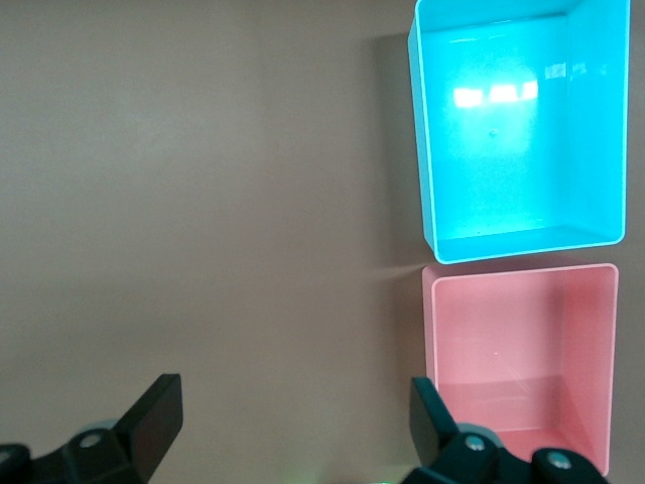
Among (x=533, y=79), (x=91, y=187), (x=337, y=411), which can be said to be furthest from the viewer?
(x=337, y=411)

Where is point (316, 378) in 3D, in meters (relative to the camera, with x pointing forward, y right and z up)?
(0.631, -0.013, -0.219)

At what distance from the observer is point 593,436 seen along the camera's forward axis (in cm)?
56.7

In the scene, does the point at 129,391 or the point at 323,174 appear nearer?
the point at 323,174

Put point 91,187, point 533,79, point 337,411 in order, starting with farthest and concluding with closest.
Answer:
point 337,411 → point 91,187 → point 533,79

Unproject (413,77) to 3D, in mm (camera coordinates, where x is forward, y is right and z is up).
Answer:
(519, 119, 223)

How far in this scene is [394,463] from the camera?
65.8 cm

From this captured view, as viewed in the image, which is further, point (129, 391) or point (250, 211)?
point (129, 391)

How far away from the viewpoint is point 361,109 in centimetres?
55.5

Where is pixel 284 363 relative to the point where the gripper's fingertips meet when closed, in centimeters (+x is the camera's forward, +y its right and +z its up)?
(46.4, -5.4, -13.3)

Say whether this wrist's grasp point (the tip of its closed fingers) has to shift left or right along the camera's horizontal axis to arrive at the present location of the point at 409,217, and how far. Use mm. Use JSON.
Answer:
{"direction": "right", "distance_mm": 137}

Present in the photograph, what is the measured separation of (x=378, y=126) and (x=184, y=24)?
0.306 m

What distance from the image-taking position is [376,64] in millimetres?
543

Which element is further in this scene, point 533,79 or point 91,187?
point 91,187

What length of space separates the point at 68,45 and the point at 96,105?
8.7 centimetres

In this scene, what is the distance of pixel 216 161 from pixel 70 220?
248 millimetres

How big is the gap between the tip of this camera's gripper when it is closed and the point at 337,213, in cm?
43.3

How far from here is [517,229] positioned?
58.7cm

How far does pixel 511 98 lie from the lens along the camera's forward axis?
1.815ft

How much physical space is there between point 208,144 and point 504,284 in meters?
0.493

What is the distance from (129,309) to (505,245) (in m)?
0.574

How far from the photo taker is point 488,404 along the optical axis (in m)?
0.634

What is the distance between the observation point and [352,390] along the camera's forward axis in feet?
2.080

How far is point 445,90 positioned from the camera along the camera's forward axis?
554 millimetres

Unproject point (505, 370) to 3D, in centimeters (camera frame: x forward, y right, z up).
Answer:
(62.2, 29.0, -20.4)

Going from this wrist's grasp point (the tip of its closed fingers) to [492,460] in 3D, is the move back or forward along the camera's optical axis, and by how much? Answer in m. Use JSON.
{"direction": "back", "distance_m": 0.065}

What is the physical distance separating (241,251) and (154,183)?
0.164 meters
